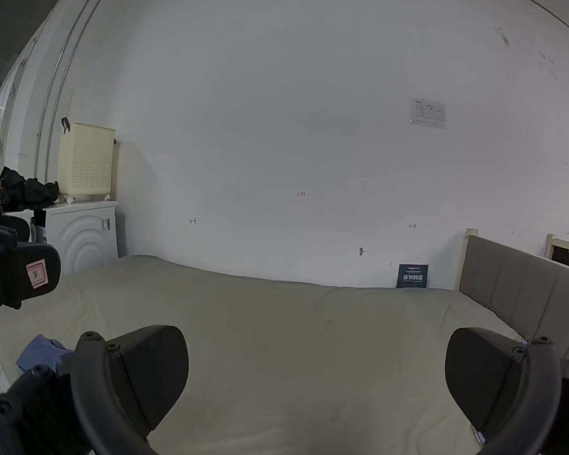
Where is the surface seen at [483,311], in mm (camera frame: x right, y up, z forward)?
(800, -369, 675)

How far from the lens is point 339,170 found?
1137mm

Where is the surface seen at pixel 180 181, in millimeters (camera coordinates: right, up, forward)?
(-641, 271, 1321)

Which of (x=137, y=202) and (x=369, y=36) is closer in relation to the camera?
(x=369, y=36)

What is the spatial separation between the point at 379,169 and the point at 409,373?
942mm

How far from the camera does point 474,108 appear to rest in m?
0.92

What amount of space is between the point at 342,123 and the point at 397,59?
1.767 feet

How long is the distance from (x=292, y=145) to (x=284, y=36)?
0.71m

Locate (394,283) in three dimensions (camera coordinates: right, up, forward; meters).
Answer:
(0.592, -0.314, 1.153)

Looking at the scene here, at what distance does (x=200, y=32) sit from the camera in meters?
1.17

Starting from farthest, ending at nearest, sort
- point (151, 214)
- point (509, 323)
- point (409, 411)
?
point (151, 214), point (509, 323), point (409, 411)

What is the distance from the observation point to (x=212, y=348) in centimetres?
61.4

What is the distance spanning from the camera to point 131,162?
4.563 ft

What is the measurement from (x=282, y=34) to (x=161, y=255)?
1.57m

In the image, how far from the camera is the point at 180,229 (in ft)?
4.45

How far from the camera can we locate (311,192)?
3.868 ft

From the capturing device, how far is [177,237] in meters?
1.37

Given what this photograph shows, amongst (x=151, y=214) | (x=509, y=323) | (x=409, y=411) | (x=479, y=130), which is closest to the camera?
(x=409, y=411)

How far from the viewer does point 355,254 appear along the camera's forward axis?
1.18 meters

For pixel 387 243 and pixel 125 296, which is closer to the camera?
pixel 125 296

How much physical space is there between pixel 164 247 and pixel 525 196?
7.735 feet

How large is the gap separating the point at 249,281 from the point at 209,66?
4.279 feet

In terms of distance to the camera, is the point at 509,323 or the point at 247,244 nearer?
the point at 509,323
